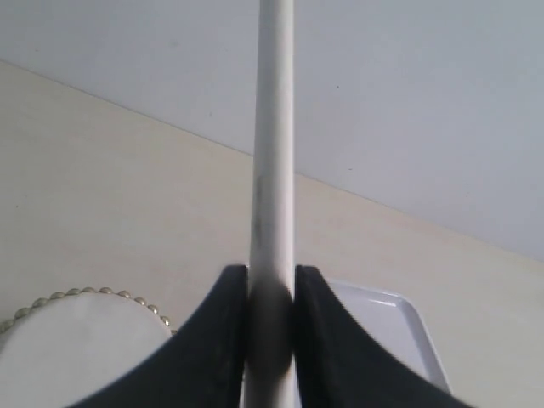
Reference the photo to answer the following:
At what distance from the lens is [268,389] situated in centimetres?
9.7

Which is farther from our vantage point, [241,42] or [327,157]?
[327,157]

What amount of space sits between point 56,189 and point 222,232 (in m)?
0.194

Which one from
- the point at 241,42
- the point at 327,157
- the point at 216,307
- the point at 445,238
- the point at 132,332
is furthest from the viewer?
the point at 445,238

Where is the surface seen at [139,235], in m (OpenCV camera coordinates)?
(-0.147, 0.057, 0.471)

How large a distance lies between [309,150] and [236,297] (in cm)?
59.3

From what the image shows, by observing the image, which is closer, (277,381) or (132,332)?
(277,381)

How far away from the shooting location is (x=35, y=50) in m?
0.581

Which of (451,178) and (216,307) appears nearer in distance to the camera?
(216,307)

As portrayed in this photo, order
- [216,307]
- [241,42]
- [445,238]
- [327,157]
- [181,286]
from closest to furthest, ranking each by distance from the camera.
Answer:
1. [216,307]
2. [181,286]
3. [241,42]
4. [327,157]
5. [445,238]

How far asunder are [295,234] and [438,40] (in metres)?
0.325

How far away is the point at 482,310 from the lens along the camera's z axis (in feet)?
2.095

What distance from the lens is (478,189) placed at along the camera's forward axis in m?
0.726

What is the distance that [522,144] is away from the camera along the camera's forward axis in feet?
2.189

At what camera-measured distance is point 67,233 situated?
43.5cm

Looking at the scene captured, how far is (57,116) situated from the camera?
0.559 m

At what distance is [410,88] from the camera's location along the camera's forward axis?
60.9 centimetres

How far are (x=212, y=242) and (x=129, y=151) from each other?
0.177m

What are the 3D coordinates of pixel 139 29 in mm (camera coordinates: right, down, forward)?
(-174, -206, 559)

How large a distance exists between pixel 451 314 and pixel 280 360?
0.582 meters

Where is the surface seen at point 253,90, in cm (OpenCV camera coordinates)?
(-2.5, -13.8, 61.3)

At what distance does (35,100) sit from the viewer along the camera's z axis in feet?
1.848

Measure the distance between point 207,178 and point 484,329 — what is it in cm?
45.1
